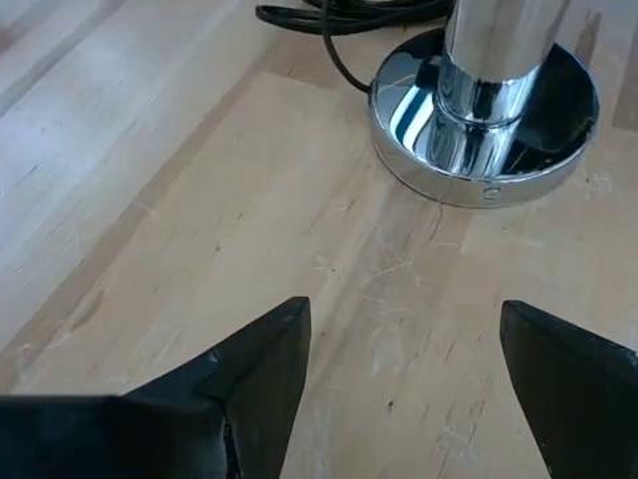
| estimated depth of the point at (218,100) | 0.231m |
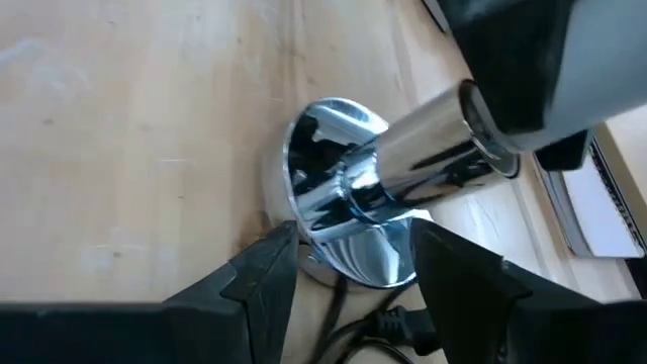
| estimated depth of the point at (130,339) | 0.035m |
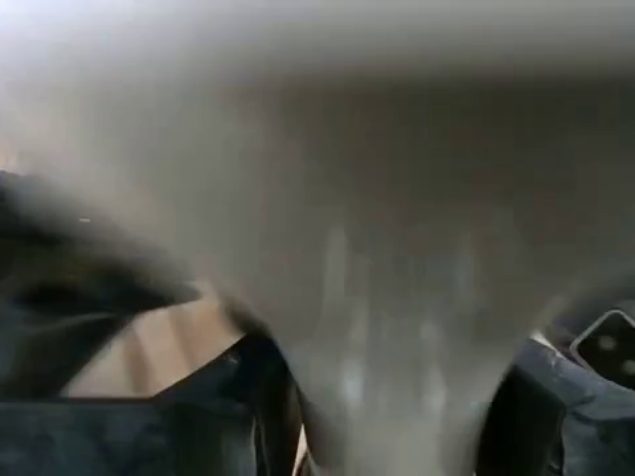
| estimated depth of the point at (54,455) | 0.038m |
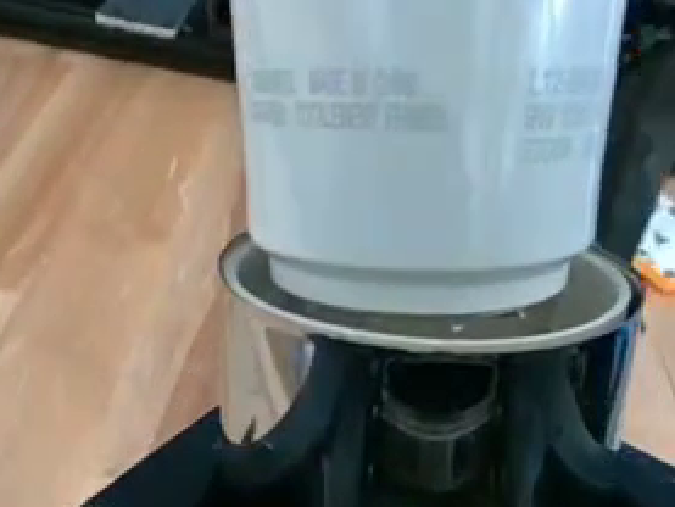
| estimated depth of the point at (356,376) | 0.064m |
